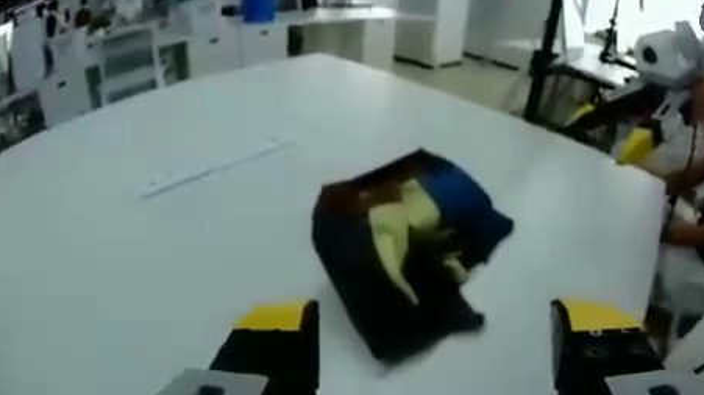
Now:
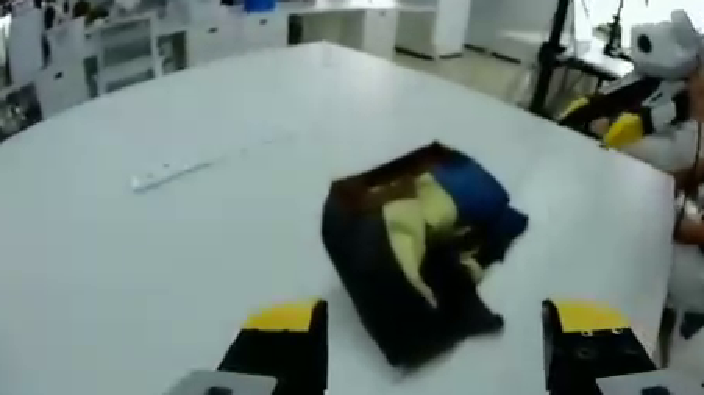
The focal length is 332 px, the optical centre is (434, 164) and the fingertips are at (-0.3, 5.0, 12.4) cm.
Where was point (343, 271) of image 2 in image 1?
[332, 272]
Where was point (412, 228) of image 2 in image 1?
[396, 231]
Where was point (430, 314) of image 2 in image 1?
[412, 312]
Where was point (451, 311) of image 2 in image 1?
[434, 309]
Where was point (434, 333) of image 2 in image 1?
[418, 330]
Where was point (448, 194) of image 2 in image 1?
[431, 198]
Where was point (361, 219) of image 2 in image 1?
[350, 223]
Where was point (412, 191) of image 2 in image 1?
[398, 195]
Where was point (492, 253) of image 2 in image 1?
[476, 255]
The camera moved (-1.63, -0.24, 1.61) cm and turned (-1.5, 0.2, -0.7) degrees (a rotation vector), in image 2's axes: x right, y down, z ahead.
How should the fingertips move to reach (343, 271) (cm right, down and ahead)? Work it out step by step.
Same point in image 1: (332, 272)
Lens distortion: too large to triangulate
Depth: about 23.1 cm
Right of the camera: about -6.7 cm
Down from the camera: about 7.9 cm
Offset = (right, down, depth) - fingertips = (-6.7, 7.9, 23.1) - (-0.3, 5.0, 12.4) = (-6.4, 2.9, 10.7) cm
Would closing now pinch that exact spot? no
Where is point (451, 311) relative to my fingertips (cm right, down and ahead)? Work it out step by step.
Same point in image 1: (434, 309)
Lens distortion: too large to triangulate
Depth: about 24.5 cm
Right of the camera: about 1.4 cm
Down from the camera: about 11.6 cm
Offset = (right, down, depth) - fingertips = (1.4, 11.6, 24.5) - (-0.3, 5.0, 12.4) = (1.7, 6.6, 12.1) cm
Would closing now pinch that exact spot? no
